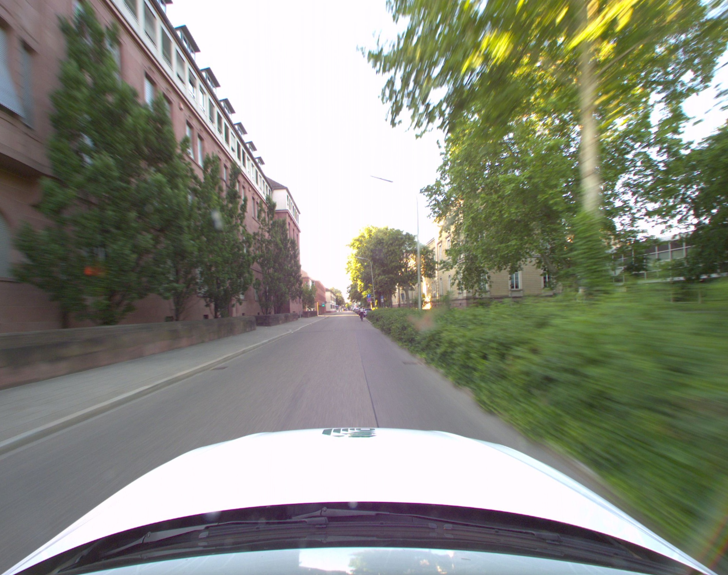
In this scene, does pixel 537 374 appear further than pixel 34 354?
No

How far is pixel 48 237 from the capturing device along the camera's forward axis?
8485 millimetres

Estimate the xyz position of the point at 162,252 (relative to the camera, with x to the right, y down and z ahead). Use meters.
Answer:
(-6.75, -1.14, 10.43)

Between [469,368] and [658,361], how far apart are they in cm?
301

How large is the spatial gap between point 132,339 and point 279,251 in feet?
92.6

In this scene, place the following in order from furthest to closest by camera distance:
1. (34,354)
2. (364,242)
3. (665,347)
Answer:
1. (364,242)
2. (34,354)
3. (665,347)

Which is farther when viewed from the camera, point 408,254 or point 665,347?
point 408,254

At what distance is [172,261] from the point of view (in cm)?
1094

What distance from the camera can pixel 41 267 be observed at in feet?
27.4

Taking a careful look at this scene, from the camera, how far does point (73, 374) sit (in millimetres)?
7389

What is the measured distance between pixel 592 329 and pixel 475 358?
1787mm

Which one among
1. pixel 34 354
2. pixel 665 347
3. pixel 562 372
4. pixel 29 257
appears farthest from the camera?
pixel 29 257

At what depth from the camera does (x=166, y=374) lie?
24.8 feet

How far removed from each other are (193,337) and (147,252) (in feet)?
16.6

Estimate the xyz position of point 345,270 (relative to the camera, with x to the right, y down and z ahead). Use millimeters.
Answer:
(-4279, -3730, 73382)

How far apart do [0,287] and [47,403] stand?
626 centimetres

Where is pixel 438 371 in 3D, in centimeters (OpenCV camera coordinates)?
(173, 196, 761)

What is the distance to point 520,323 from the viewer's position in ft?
21.3

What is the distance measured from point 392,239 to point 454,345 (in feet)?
74.1

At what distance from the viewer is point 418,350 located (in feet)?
33.5

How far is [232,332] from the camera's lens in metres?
18.6

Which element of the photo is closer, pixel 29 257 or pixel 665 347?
pixel 665 347

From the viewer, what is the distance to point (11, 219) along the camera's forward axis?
29.8ft
